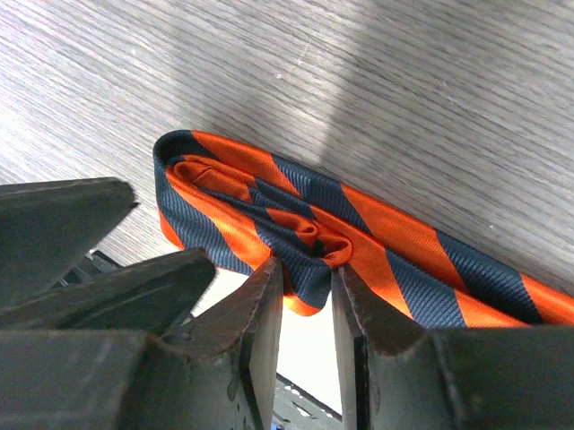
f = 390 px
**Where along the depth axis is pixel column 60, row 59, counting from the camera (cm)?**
18

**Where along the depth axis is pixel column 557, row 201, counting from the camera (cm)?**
10

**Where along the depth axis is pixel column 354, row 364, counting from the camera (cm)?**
7

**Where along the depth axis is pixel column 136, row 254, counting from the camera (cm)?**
24

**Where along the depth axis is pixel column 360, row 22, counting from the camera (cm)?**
10

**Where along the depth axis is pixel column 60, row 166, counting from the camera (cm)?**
23

